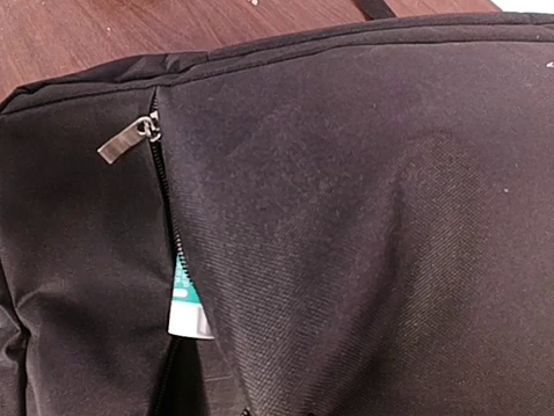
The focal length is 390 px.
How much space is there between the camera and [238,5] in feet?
1.049

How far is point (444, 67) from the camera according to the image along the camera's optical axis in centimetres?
21.6

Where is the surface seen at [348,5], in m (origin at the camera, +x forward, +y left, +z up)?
(0.310, -0.062, 0.178)

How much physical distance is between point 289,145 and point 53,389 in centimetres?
16.0

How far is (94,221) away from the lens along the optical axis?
0.176m

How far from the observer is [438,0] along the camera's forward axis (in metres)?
0.305

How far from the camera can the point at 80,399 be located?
14.6 cm

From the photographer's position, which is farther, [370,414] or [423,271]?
[423,271]

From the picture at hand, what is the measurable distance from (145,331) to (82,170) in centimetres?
8.4

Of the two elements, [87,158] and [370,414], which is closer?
[370,414]

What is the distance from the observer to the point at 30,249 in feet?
0.567

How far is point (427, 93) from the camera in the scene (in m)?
0.208

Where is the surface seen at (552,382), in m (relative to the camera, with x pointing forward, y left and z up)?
(0.151, -0.139, -0.088)

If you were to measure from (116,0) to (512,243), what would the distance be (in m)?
0.402

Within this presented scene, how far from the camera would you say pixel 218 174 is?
0.166 m

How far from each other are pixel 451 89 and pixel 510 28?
0.346 ft
